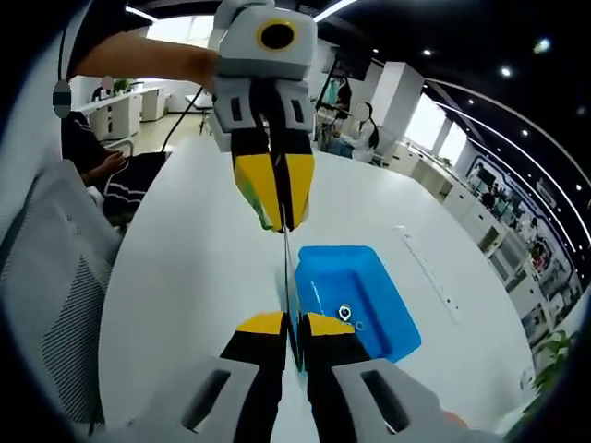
Question: Need depth of the spot at (x=392, y=165) from the camera. No need to be exact.
Answer: 3.09 metres

Question: Would the spot at (x=229, y=253) be more than 0.1 metres from the camera in this shot? Write 1 for yes and 0 for no.
Answer: 1

Question: the depth at the spot at (x=378, y=77)? No need to be exact.
Answer: 3.21 metres

Question: For this image, determine the depth of the spot at (x=223, y=340). No need to be exact.
Answer: 0.17 metres

Question: Is it more than 0.2 metres from the camera to the spot at (x=257, y=176)? Write 1 for yes and 0 for no.
Answer: 0

Question: Estimate how far from the lens the spot at (x=168, y=334) is. No need to be exact.
Answer: 0.15 metres

Question: From where this photo was taken, how far away is the spot at (x=333, y=222)? No need to be exact.
Answer: 0.40 metres

